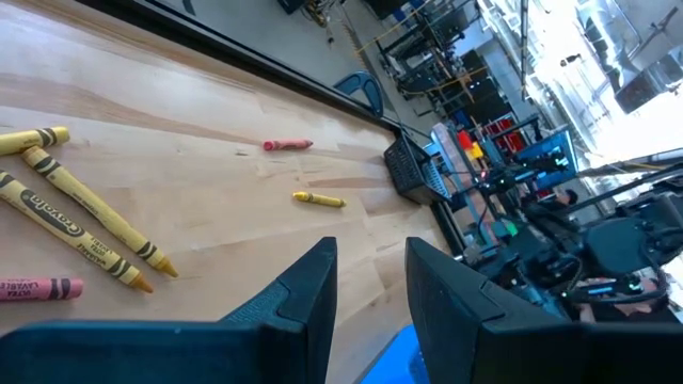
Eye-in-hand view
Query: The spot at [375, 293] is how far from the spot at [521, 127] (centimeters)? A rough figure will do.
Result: ~433 centimeters
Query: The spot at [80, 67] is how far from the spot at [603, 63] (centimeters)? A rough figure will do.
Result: ~492 centimeters
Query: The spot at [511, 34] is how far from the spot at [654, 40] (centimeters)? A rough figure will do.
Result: ~144 centimeters
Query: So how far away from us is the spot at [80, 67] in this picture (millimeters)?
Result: It's roughly 212 millimeters from the lens.
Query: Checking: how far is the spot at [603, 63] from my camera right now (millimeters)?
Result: Somewhere near 3810 millimeters.
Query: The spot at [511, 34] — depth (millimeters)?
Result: Its depth is about 4267 millimeters.
